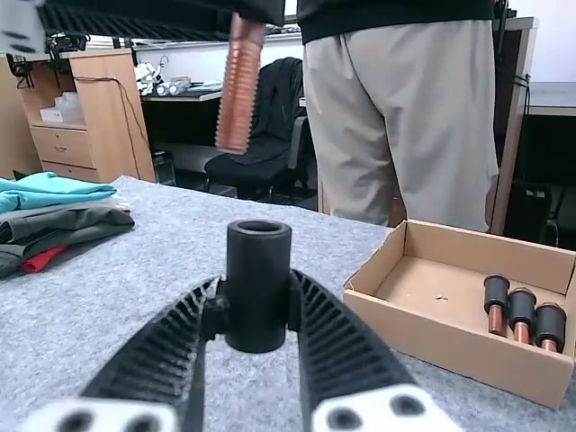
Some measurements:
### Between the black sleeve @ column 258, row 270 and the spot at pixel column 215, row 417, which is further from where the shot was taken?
spot at pixel column 215, row 417

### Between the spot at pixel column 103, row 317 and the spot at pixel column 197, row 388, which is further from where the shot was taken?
spot at pixel column 103, row 317

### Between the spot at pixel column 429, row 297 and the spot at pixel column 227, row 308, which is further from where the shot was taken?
spot at pixel column 429, row 297

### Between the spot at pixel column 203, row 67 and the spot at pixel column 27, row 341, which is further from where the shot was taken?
spot at pixel column 203, row 67

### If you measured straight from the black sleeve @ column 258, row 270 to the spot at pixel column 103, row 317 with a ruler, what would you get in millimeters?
296

